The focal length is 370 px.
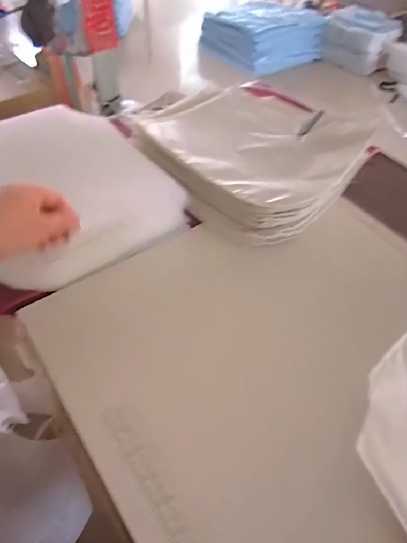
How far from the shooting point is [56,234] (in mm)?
392

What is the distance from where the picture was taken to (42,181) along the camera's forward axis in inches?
21.91

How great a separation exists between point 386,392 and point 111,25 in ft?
5.838

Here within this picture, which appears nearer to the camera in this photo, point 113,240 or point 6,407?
point 113,240

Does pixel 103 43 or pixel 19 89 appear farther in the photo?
pixel 103 43

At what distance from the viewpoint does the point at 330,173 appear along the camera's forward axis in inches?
19.99

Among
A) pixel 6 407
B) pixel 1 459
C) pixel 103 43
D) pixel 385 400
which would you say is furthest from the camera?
pixel 103 43

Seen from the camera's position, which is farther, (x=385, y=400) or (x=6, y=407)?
(x=6, y=407)

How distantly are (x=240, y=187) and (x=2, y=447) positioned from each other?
1.943 feet

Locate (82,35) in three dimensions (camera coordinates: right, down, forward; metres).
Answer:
(-0.539, -1.055, 1.658)

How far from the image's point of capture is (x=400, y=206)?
606 millimetres

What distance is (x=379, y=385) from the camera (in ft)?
1.225

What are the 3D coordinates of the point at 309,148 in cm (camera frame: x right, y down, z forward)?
(15.8, -18.5, 55.6)

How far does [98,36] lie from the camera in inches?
62.72

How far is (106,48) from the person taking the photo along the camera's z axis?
5.449 feet

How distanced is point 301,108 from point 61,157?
1.383ft

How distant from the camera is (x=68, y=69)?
5.042 feet

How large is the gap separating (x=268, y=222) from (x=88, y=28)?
5.048 ft

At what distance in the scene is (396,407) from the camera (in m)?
0.370

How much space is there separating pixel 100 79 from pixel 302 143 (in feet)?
4.737

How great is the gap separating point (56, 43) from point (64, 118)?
1.485m

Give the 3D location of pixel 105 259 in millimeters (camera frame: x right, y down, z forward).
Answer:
(-127, -16, 480)

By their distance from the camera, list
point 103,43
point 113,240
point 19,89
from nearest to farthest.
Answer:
point 113,240, point 19,89, point 103,43
